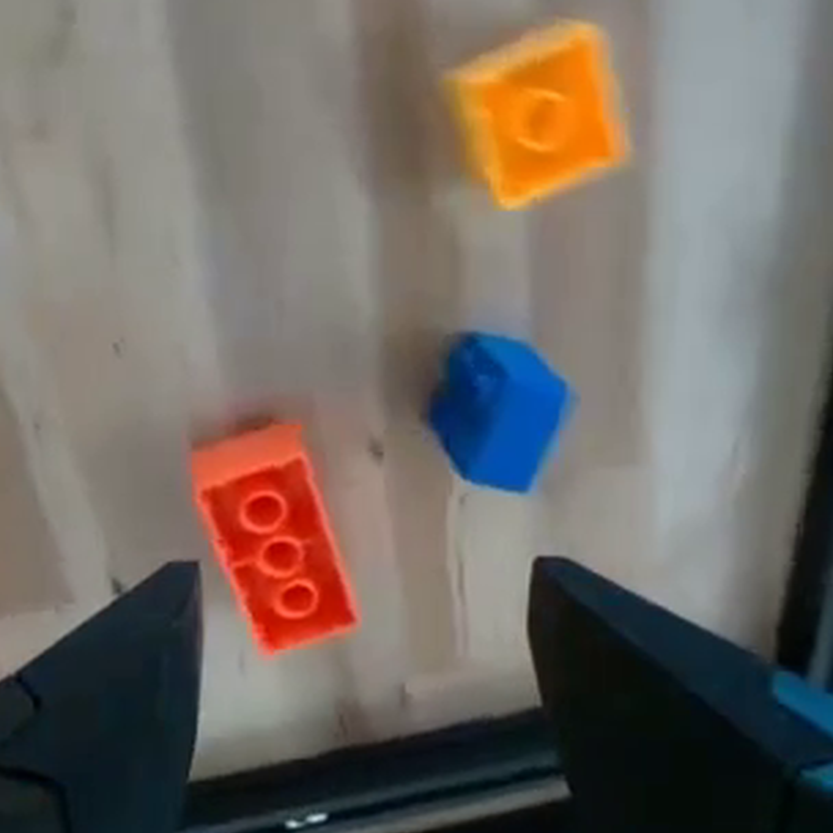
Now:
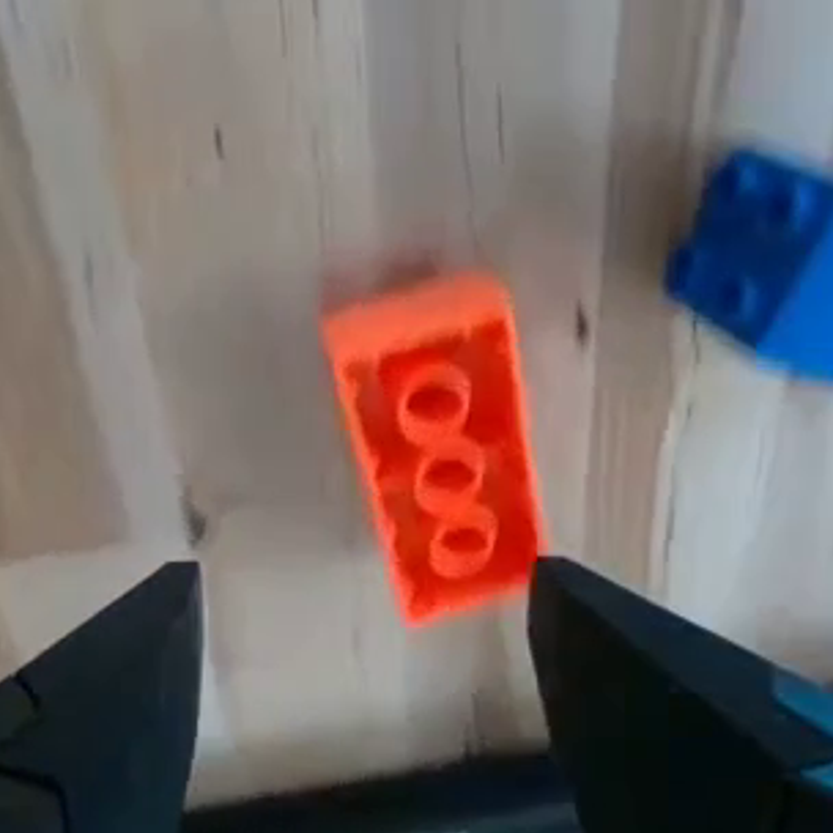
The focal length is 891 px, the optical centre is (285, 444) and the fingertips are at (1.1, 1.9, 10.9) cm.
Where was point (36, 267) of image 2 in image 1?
[3, 427]
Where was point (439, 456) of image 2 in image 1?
[272, 542]
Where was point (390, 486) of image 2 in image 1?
[240, 563]
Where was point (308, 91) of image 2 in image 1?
[175, 314]
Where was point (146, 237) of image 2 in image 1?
[73, 407]
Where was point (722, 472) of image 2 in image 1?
[493, 541]
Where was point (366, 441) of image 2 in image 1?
[220, 535]
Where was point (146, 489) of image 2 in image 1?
[82, 566]
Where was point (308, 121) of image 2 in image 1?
[174, 334]
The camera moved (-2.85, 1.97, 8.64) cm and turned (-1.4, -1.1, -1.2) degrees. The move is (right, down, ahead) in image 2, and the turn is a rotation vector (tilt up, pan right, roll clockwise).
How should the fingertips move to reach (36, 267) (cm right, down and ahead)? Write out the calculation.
Match in image 1: (3, 427)
Lens distortion: small
With the camera's turn undone = (3, 427) rotated by (1.4, 1.1, 1.2) degrees = (22, 400)
Shift in y = 400 - 267 = 133 px
Pixels from centre = 400 - 444 = -44 px
Depth = (focal length × move down - pixels from centre × move ahead) / shift = (891 × 1.97 - (-44) × 8.64) / 133 = (1755.27 - (-380.16)) / 133 = 2135.43 / 133 = 16.1 cm
Right of the camera = (x - centre x) × depth / focal length = (36 - 285) × 16.1 / 891 = -4.5 cm
Down from the camera = (y - centre y) × depth / focal length = (267 - 444) × 16.1 / 891 = -3.2 cm
Offset = (right, down, depth) - fingertips = (-4.5, -3.2, 16.1) - (1.1, 1.9, 10.9) = (-5.6, -5.1, 5.2) cm
If I closed now, would that point be between the fingertips? no
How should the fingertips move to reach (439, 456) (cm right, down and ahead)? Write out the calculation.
Match in image 1: (272, 542)
Lens distortion: small
With the camera's turn undone = (272, 542) rotated by (1.4, 1.1, 1.2) degrees = (287, 520)
Shift in x = 287 - 439 = -152 px
Pixels from centre = 287 - 285 = 2 px
Depth = (focal length × move right - pixels from centre × move ahead) / shift = (891 × (-2.85) - 2 × 8.64) / (-152) = (-2539.35 - 17.28) / (-152) = -2556.63 / (-152) = 16.8 cm
Right of the camera = (x - centre x) × depth / focal length = (439 - 285) × 16.8 / 891 = 2.9 cm
Down from the camera = (y - centre y) × depth / focal length = (456 - 444) × 16.8 / 891 = 0.2 cm
Offset = (right, down, depth) - fingertips = (2.9, 0.2, 16.8) - (1.1, 1.9, 10.9) = (1.8, -1.7, 5.9) cm
If I closed now, would that point be between the fingertips? no
